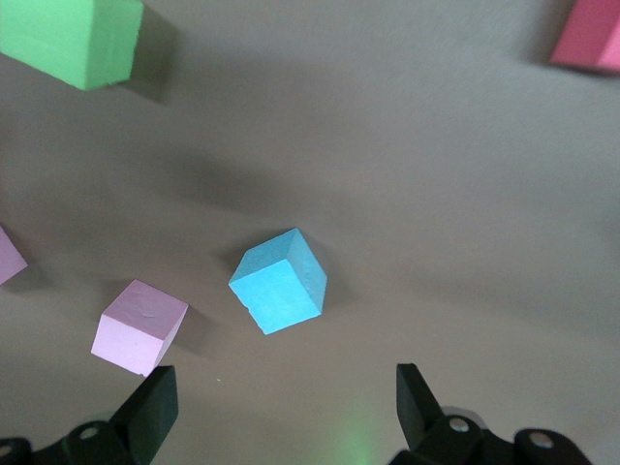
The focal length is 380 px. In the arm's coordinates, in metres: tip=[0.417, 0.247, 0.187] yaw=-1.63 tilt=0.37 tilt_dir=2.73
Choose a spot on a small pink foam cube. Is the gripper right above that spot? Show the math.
Small pink foam cube: at (12, 262)
Spot straight below the gripper: (326, 204)
Gap right in the picture ≈ -0.330 m
Gap up in the picture ≈ -0.073 m
Picture right, in the arm's axes = (cos(yaw), sin(yaw)) = (cos(-1.63), sin(-1.63)) = (-0.059, -0.998)
Picture up, in the arm's axes = (-sin(yaw), cos(yaw)) = (0.998, -0.059)
Move = gap right * picture right + gap up * picture up = -0.330 * (-0.059, -0.998) + (-0.073) * (0.998, -0.059) = (-0.053, 0.334) m
Goal = tip + move = (0.417, 0.247) + (-0.053, 0.334) = (0.364, 0.581) m
Length of the move = sqrt((-0.053)^2 + 0.334^2) = 0.338 m
Lined up (within 0.02 m)? 0.338 >= 0.02, so no
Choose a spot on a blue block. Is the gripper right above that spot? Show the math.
Blue block: at (278, 280)
Spot straight below the gripper: (326, 204)
Gap right in the picture ≈ -0.034 m
Gap up in the picture ≈ -0.043 m
Picture right, in the arm's axes = (cos(yaw), sin(yaw)) = (cos(-1.63), sin(-1.63)) = (-0.059, -0.998)
Picture up, in the arm's axes = (-sin(yaw), cos(yaw)) = (0.998, -0.059)
Move = gap right * picture right + gap up * picture up = -0.034 * (-0.059, -0.998) + (-0.043) * (0.998, -0.059) = (-0.041, 0.036) m
Goal = tip + move = (0.417, 0.247) + (-0.041, 0.036) = (0.376, 0.283) m
Length of the move = sqrt((-0.041)^2 + 0.036^2) = 0.055 m
Lined up (within 0.02 m)? 0.055 >= 0.02, so no
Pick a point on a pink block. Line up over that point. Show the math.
Pink block: at (139, 325)
Spot straight below the gripper: (326, 204)
Gap right in the picture ≈ -0.174 m
Gap up in the picture ≈ -0.109 m
Picture right, in the arm's axes = (cos(yaw), sin(yaw)) = (cos(-1.63), sin(-1.63)) = (-0.059, -0.998)
Picture up, in the arm's axes = (-sin(yaw), cos(yaw)) = (0.998, -0.059)
Move = gap right * picture right + gap up * picture up = -0.174 * (-0.059, -0.998) + (-0.109) * (0.998, -0.059) = (-0.099, 0.180) m
Goal = tip + move = (0.417, 0.247) + (-0.099, 0.180) = (0.318, 0.427) m
Length of the move = sqrt((-0.099)^2 + 0.180^2) = 0.205 m
Lined up before moving (within 0.02 m)? 0.205 >= 0.02, so no
